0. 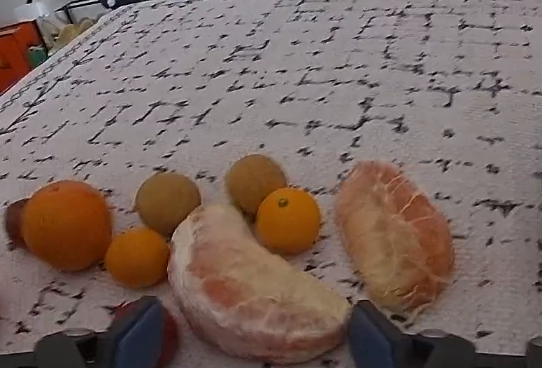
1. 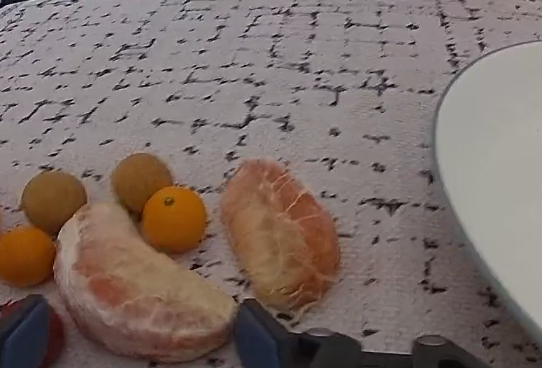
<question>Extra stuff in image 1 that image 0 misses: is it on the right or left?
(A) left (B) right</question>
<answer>B</answer>
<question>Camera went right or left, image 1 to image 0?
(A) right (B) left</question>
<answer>B</answer>
